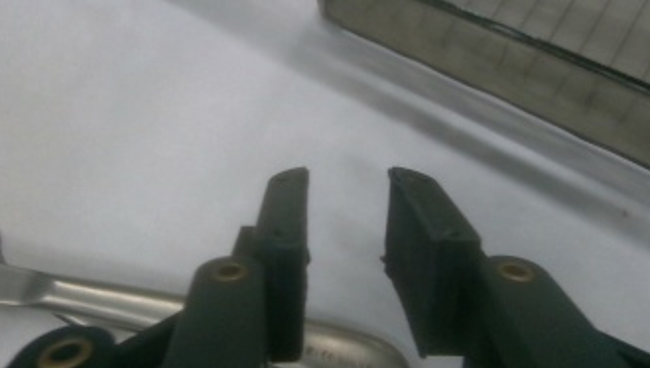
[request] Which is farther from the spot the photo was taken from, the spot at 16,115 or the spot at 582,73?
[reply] spot at 16,115
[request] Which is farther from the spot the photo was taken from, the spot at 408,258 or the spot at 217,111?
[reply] spot at 217,111
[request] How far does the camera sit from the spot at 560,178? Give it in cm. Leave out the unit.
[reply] 13.4
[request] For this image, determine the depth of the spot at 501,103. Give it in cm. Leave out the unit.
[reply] 14.4
